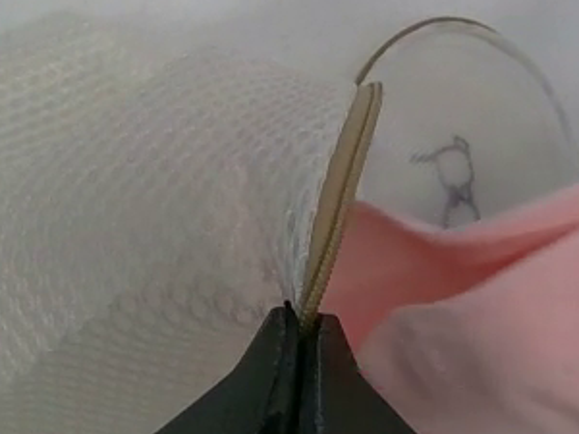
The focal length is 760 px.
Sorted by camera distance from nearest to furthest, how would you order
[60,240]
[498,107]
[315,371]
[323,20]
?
[315,371] < [60,240] < [323,20] < [498,107]

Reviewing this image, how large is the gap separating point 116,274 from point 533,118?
0.762 ft

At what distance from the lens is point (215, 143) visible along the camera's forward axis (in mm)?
291

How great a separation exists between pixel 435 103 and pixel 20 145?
7.35 inches

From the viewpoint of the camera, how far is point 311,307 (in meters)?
0.14

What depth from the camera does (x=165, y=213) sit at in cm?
27.9

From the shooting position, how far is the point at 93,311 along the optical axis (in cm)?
26.4

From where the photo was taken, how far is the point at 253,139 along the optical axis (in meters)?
0.30

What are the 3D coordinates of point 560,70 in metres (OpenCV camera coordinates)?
(0.146, -0.079, 0.400)

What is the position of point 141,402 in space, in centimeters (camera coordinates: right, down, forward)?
(-5.2, 6.6, 26.9)

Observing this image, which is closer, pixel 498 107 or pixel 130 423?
pixel 130 423

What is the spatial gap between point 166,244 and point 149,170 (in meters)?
0.03

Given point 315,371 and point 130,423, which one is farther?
point 130,423

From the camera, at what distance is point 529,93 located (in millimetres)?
386

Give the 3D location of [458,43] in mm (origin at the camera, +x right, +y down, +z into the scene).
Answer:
(82, -84, 363)

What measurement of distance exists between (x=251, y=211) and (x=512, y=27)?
7.20 inches

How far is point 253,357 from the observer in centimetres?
11.5

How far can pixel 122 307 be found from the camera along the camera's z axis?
0.27 m

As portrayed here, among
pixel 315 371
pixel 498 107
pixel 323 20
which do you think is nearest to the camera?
pixel 315 371

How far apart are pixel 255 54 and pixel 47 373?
14.4 centimetres

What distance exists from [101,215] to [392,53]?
0.15m

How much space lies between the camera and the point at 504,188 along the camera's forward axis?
1.218ft

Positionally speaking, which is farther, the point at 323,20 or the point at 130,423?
the point at 323,20
